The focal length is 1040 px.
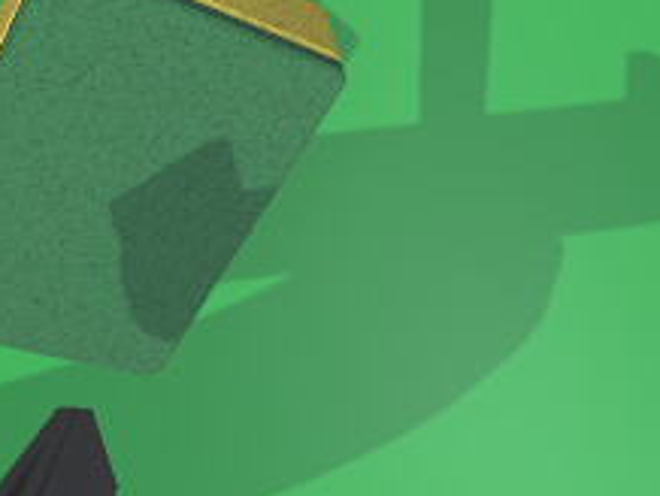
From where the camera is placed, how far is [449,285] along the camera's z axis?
0.331 metres

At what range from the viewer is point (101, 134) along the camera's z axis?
23.5 cm

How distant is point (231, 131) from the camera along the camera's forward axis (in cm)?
23.9

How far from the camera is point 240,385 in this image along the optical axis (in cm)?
34.5

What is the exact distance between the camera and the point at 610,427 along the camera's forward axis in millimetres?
398

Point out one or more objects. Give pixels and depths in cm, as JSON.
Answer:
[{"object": "sponge", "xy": [110, 146], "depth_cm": 23.7}]

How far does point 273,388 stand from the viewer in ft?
1.145

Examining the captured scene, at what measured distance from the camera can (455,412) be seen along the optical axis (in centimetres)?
37.4

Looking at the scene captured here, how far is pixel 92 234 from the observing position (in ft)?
0.829
